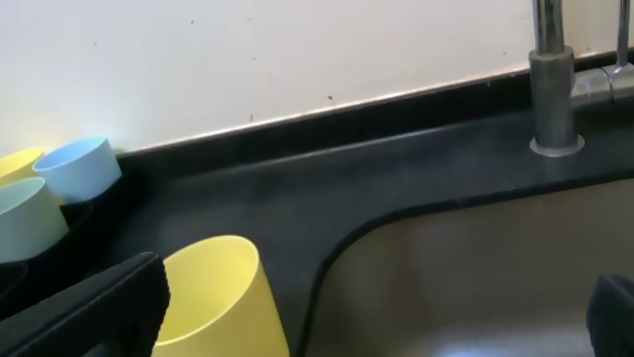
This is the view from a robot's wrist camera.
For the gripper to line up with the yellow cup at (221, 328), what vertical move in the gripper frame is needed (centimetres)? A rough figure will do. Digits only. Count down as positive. 11
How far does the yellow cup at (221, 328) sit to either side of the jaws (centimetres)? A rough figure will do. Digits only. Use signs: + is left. 8
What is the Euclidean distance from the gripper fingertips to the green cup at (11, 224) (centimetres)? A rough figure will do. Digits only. 43
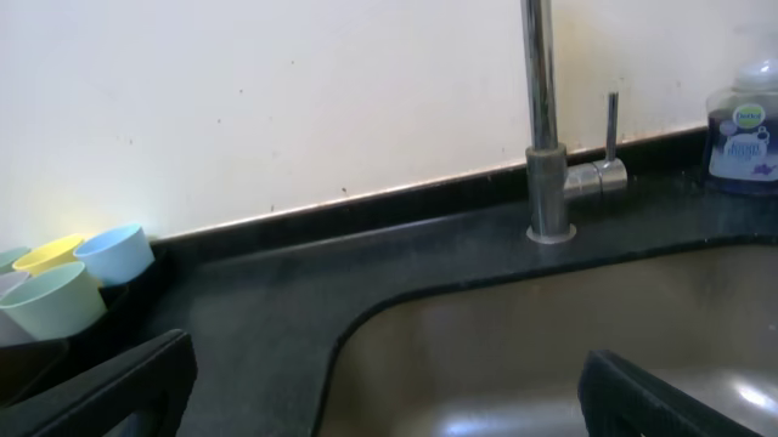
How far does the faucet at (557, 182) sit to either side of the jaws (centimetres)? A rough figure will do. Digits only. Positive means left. -16
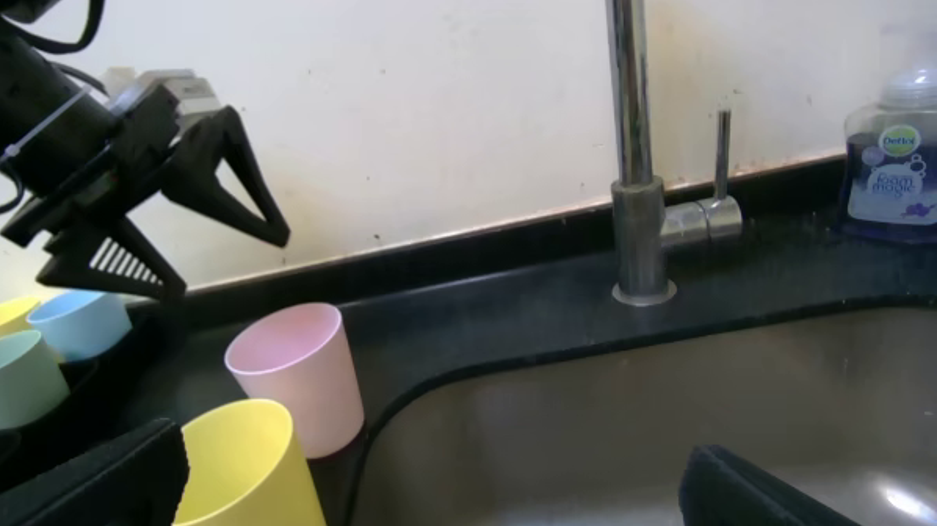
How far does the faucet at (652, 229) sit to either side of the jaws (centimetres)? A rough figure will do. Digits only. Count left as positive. -16
